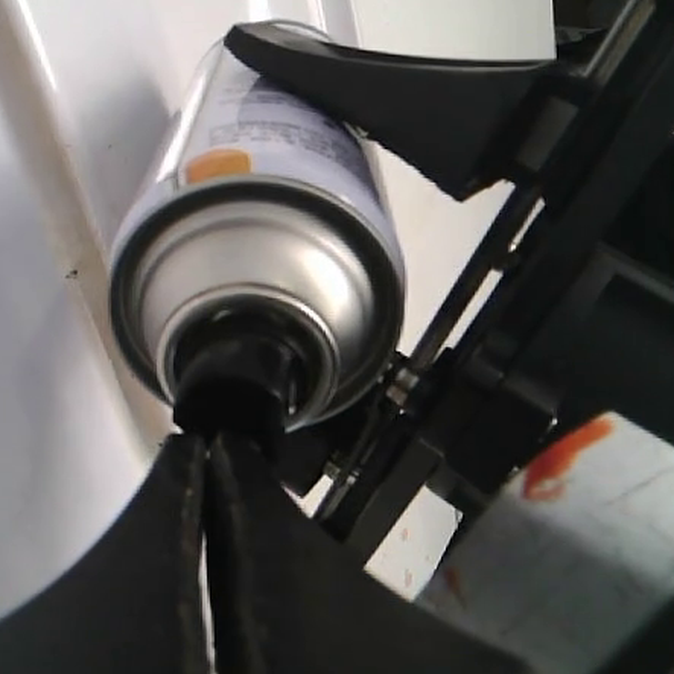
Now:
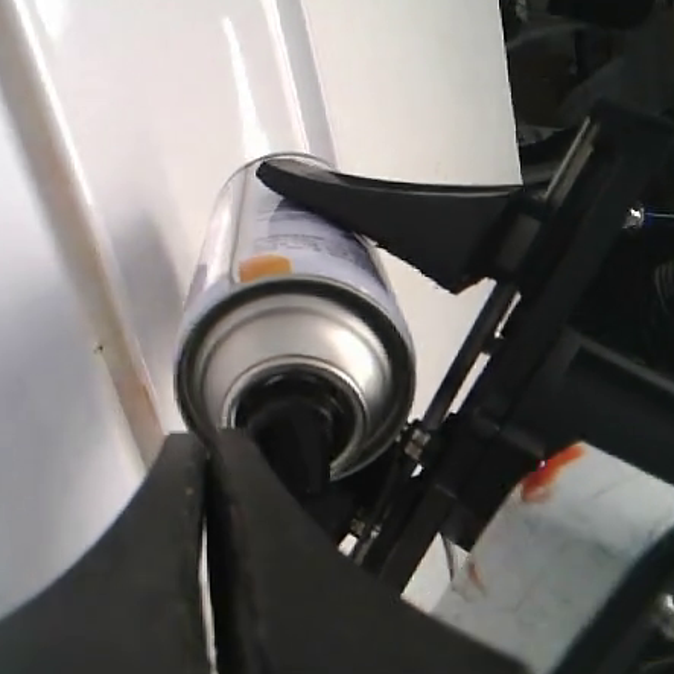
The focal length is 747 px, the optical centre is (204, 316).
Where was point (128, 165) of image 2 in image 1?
[101, 31]
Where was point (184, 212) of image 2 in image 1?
[174, 94]
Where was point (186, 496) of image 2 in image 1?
on the gripper
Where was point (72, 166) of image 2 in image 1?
[26, 31]
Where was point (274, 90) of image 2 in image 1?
out of view
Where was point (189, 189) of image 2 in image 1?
[179, 65]
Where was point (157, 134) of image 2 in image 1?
out of view
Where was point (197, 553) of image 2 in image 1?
on the gripper
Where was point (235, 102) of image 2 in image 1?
out of view
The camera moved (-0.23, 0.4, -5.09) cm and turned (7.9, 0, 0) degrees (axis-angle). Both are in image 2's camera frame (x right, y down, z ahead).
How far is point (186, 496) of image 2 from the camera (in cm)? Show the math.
In image 1: it moves with the camera, so can't triangulate
Depth by eye ≈ 9.4 cm
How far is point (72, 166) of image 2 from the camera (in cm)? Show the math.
In image 1: (26, 31)
Lens distortion: small
With the camera's turn undone = (26, 31) rotated by (-7.9, 0, 0) degrees = (33, 144)
Parallax in x = 33 - 72 = -39 px
Pixels from centre = 33 - 204 = -171 px
Depth = (focal length · move right - pixels from centre · move ahead) / parallax = (747 · (-0.23) - (-171) · (-5.09)) / (-39) = (-171.81 - 870.39) / (-39) = -1042.2 / (-39) = 26.7 cm
